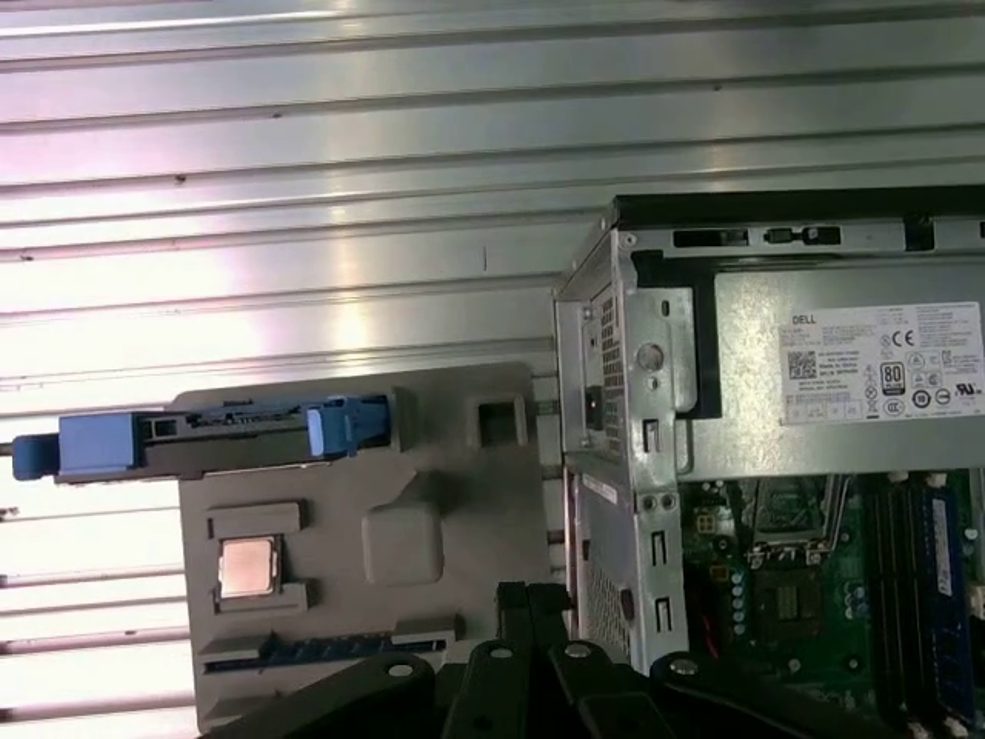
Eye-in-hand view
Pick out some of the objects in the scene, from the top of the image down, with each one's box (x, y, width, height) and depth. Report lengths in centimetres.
blue and black bracket: [12, 394, 384, 89], 21.5 cm
green motherboard: [682, 473, 298, 243], 35.9 cm
blue RAM memory stick: [920, 488, 56, 239], 34.3 cm

